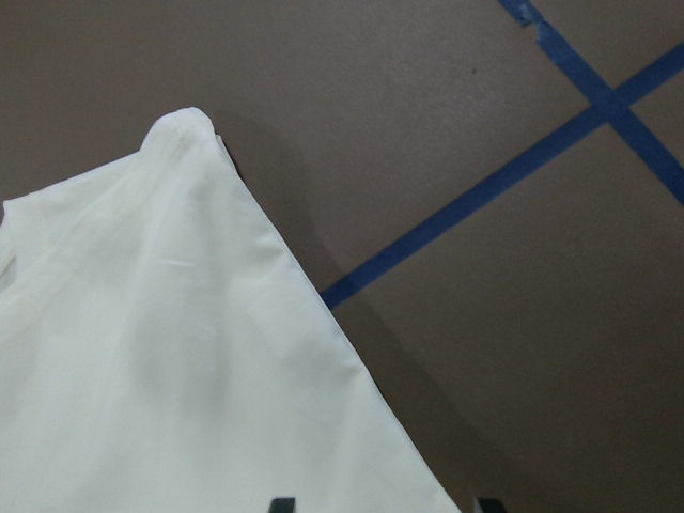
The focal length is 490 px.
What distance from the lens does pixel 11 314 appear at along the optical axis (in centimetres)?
30.2

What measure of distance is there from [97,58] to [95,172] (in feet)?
0.272

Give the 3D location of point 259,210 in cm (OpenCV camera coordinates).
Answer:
(-4.2, -2.3, 24.8)

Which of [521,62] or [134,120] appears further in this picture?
[134,120]

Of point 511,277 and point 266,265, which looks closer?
point 511,277

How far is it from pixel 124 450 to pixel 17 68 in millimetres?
272

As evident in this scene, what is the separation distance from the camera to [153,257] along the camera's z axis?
26.1 cm

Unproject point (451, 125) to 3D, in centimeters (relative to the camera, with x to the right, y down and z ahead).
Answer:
(5.1, -6.1, 23.3)

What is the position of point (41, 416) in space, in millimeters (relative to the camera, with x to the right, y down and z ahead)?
(-171, 91, 278)

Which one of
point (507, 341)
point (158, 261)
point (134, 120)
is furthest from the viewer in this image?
point (134, 120)

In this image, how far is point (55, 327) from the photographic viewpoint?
0.941 feet

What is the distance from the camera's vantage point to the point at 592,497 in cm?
19.1

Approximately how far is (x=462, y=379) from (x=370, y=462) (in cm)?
5.3

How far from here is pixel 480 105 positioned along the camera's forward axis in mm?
230

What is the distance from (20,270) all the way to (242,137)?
0.543 feet

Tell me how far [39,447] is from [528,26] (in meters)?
0.335

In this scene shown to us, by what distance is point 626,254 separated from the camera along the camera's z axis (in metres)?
0.200

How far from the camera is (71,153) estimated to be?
31.2 cm

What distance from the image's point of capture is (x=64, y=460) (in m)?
0.264

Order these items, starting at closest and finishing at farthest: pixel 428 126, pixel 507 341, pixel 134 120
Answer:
1. pixel 507 341
2. pixel 428 126
3. pixel 134 120

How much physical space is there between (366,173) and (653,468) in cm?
17.1

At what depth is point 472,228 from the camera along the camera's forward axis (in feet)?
0.729

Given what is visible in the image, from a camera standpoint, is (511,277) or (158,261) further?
(158,261)
